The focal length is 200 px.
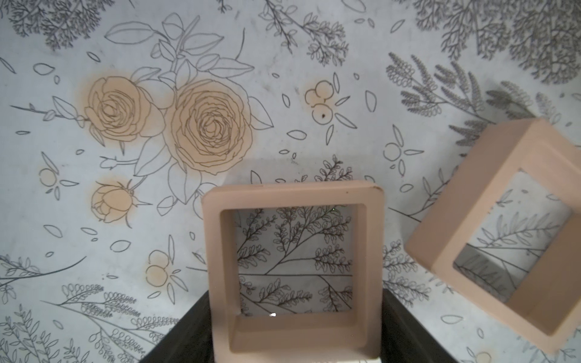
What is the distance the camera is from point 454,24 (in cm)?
8.9

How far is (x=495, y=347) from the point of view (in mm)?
107

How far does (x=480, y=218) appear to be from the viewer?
8.0cm

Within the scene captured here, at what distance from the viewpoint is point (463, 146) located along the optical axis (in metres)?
0.095

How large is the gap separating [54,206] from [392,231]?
0.535 feet

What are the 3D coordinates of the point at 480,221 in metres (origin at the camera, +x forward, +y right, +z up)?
(0.080, 0.074, -0.015)

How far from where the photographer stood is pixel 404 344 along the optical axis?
0.225ft

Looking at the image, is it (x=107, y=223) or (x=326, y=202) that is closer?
(x=326, y=202)

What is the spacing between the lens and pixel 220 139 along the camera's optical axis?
0.094m

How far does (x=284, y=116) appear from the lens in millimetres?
93

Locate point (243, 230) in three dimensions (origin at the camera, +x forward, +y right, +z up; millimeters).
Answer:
(98, -24, -22)

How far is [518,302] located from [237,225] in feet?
0.473

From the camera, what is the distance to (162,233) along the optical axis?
9.8 cm

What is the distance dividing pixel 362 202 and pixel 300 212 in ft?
0.104

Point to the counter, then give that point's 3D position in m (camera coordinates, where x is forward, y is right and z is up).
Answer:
(63, 204), at (0.096, -0.110, -0.010)

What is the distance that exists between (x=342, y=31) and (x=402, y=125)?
0.155 ft
